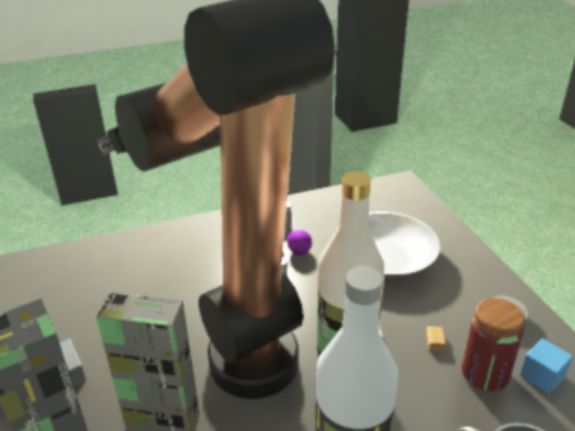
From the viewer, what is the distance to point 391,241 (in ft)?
3.397

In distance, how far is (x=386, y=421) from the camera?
1.907 feet

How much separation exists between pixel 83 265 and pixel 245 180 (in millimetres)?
520

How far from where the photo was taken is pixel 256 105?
1.722 feet

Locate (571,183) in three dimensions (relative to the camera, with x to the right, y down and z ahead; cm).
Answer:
(113.2, -12.8, 250.2)

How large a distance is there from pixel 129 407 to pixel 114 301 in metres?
0.149

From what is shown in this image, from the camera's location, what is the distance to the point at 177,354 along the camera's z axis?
2.127ft

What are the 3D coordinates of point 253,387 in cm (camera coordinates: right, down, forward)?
(-4.3, 21.5, 76.1)

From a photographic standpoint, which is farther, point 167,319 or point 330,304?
point 330,304

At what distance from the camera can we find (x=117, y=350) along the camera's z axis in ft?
2.153

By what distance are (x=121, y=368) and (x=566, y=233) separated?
1960 millimetres

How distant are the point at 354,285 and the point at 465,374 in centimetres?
36.7

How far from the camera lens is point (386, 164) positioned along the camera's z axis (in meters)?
2.649

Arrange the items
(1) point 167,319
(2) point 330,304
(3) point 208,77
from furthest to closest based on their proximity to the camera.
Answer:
(2) point 330,304, (1) point 167,319, (3) point 208,77

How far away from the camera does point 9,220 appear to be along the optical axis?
234.4 cm

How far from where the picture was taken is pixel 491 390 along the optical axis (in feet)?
2.565
